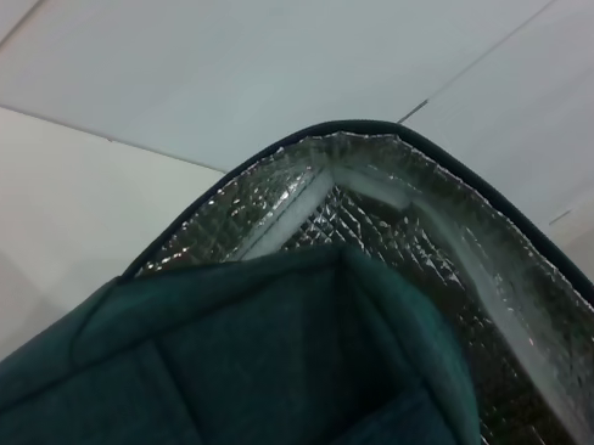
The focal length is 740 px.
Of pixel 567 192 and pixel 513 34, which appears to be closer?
pixel 513 34

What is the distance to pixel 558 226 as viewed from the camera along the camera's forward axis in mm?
1447

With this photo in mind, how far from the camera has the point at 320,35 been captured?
49.9 centimetres

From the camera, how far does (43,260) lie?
1.179 feet

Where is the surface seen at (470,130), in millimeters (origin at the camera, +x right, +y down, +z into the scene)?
(180, -96, 780)

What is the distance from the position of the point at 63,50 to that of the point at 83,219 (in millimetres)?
91

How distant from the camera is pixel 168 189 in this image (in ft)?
1.658

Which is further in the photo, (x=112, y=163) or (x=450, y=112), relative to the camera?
(x=450, y=112)

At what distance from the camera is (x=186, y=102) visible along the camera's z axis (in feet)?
1.602

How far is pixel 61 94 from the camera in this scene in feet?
1.379

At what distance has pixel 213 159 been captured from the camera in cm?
57.1

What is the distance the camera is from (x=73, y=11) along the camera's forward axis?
0.373 meters

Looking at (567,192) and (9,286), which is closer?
(9,286)

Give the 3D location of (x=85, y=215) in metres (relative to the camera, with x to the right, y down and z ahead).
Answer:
(-0.118, -0.004, 0.410)

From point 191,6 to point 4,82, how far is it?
109 mm

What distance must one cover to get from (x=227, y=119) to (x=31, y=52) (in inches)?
6.78

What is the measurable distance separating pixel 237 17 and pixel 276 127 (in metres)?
0.143

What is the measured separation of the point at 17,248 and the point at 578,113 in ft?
2.438

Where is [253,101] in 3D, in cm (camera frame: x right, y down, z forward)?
(-3.1, -8.6, 52.7)

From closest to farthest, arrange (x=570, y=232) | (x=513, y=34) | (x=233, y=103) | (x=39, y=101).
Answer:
(x=39, y=101)
(x=233, y=103)
(x=513, y=34)
(x=570, y=232)

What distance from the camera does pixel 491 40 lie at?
630 millimetres

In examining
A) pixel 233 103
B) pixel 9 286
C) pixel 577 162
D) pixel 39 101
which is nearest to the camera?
pixel 9 286

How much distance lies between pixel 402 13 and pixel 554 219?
92.3cm
